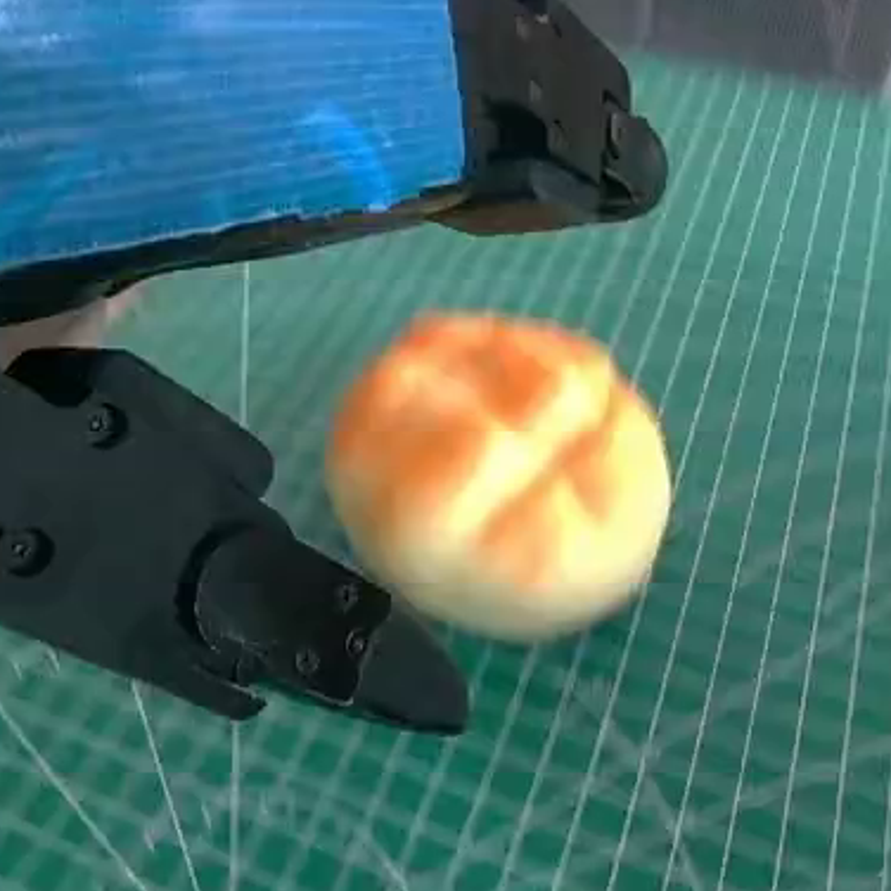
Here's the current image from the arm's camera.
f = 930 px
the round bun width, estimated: 8 cm.
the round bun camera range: 19 cm.
